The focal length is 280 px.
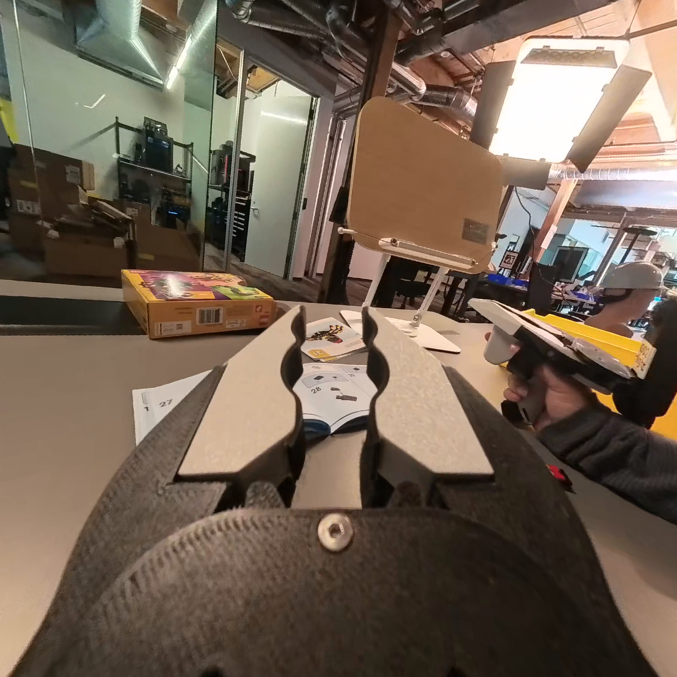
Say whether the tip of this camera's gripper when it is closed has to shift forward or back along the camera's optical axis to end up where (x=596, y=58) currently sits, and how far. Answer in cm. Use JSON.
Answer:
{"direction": "forward", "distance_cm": 44.5}

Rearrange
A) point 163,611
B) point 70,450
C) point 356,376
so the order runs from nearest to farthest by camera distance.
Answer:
point 163,611, point 70,450, point 356,376

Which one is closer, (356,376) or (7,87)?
(356,376)

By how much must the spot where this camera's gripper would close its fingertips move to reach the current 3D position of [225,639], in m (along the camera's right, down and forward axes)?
(-0.016, 0.057, -0.113)

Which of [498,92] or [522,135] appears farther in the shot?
[522,135]

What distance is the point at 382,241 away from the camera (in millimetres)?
473

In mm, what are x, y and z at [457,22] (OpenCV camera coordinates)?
(977, -2606, 2339)

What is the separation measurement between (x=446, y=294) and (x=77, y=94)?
5.452 metres

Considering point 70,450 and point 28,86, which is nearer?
point 70,450

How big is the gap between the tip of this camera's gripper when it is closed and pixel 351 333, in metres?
0.318

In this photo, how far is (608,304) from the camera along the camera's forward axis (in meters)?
1.544

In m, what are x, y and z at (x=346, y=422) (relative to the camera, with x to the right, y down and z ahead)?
(0.007, 0.075, 0.254)

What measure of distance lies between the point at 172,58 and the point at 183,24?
4.045ft

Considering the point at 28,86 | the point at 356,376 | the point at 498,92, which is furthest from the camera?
the point at 28,86

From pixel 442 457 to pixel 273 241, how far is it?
4.720m

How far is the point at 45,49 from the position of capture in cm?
349.8

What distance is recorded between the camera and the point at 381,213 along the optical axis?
0.474 metres

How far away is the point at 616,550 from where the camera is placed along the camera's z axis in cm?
20.4

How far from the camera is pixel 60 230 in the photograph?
2.024 metres

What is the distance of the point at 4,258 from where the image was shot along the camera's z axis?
246.8cm

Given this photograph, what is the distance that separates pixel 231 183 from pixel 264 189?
89.8cm

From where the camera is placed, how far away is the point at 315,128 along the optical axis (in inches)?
145.63

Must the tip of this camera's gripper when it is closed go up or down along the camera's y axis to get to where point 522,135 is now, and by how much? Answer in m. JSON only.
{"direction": "up", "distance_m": 0.560}

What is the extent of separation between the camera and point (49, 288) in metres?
0.382

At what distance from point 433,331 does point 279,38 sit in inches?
165.03

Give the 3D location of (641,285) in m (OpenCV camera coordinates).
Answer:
(1.506, -0.266, 1.413)

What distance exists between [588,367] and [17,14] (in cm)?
658.4
